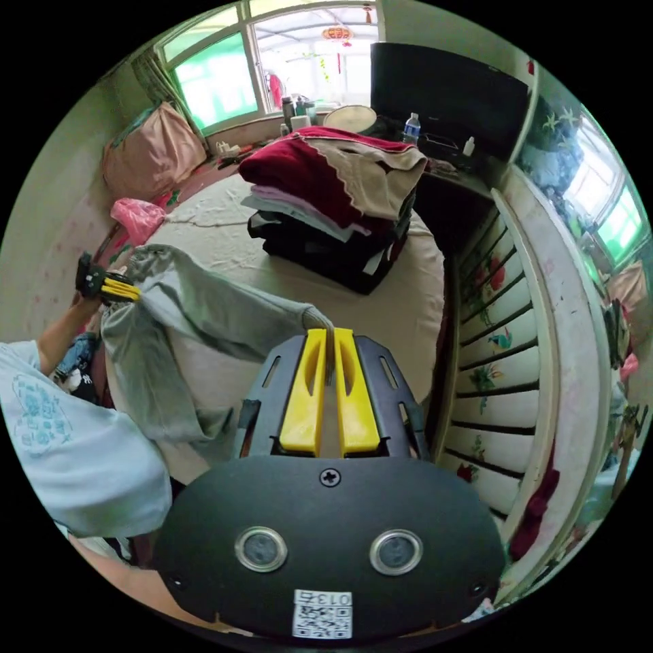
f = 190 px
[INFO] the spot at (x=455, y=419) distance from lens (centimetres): 76
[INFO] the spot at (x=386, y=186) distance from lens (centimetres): 29
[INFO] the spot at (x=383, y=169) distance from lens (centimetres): 28
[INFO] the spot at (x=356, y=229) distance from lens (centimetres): 35
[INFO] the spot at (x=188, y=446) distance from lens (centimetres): 37
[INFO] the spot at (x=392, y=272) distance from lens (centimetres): 51
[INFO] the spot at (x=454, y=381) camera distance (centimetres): 87
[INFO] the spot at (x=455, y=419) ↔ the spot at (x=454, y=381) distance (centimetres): 20
